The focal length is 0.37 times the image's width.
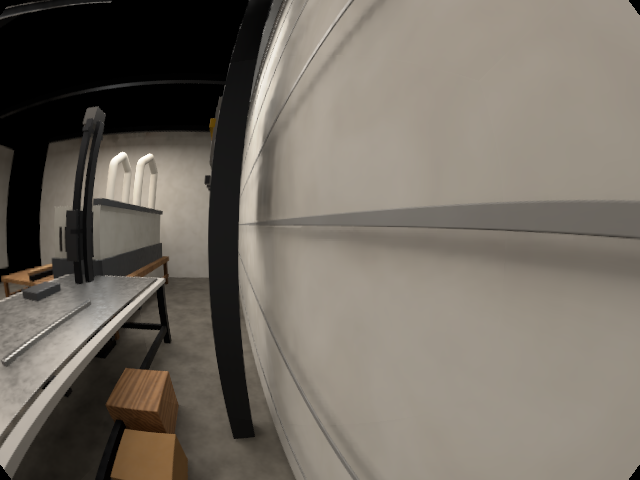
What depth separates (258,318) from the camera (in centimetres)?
199.6

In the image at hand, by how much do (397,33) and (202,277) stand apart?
778.5cm

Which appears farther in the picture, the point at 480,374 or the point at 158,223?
the point at 158,223

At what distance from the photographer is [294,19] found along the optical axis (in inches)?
45.19

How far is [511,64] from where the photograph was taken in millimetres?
144

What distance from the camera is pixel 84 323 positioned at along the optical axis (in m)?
1.016

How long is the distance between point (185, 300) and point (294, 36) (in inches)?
204.57

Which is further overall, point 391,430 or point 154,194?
point 154,194

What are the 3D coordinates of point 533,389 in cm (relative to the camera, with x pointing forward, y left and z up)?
(12.9, -21.1, -14.8)

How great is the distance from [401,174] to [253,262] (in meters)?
2.112

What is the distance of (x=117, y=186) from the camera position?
5.516m

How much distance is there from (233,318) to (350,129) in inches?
49.17

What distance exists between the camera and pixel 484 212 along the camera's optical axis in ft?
0.555

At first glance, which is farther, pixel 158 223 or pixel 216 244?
pixel 158 223

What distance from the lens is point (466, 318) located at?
0.749 ft

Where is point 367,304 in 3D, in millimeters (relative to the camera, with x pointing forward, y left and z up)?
(428, -90, -122)

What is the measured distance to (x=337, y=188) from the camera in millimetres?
554

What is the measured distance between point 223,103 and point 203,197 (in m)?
6.339

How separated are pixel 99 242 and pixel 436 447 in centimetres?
387.8

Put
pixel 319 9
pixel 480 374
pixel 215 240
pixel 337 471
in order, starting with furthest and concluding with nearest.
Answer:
pixel 215 240
pixel 319 9
pixel 337 471
pixel 480 374

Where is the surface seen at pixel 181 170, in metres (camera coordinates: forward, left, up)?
(6.367, 4.397, 2.207)

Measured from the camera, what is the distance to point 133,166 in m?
5.690

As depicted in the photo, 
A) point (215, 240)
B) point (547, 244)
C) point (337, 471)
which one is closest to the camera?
point (547, 244)
